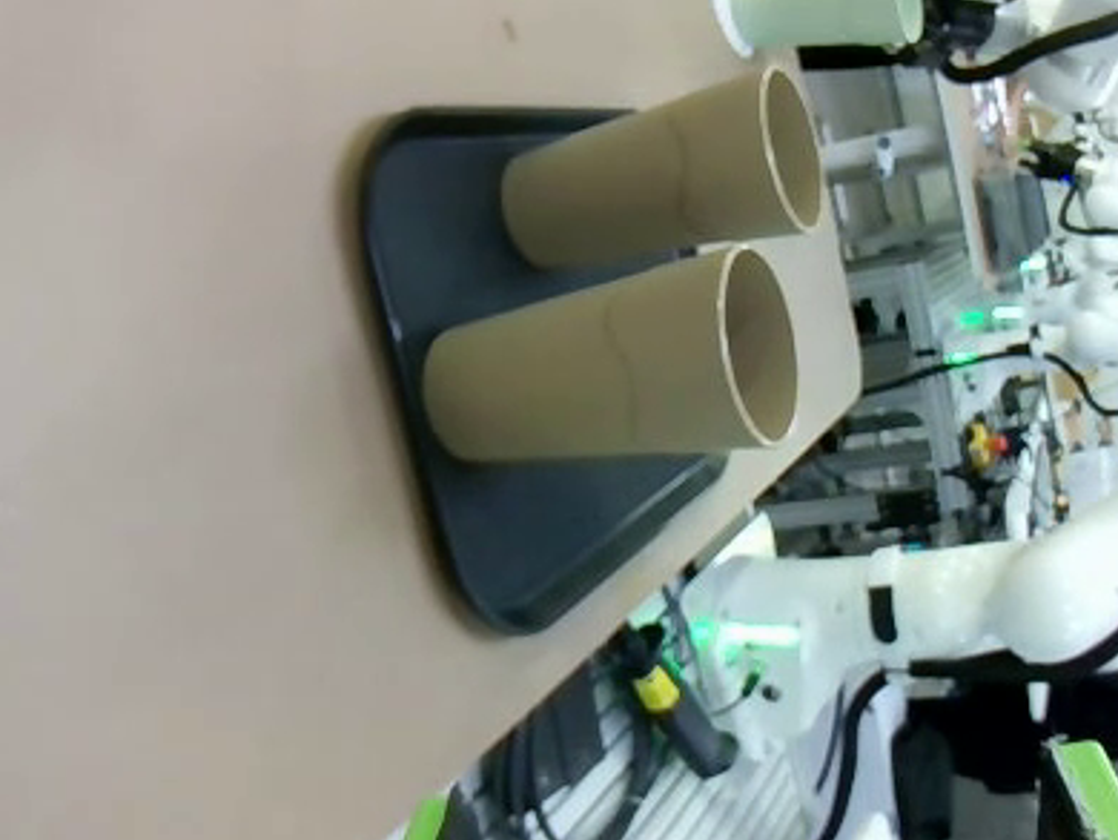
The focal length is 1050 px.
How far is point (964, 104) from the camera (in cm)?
222.5
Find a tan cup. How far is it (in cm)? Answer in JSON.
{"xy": [718, 164], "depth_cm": 48.2}
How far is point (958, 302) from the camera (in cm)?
262.7
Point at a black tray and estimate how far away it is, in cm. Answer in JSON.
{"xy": [531, 531], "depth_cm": 53.6}
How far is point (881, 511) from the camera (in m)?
2.58
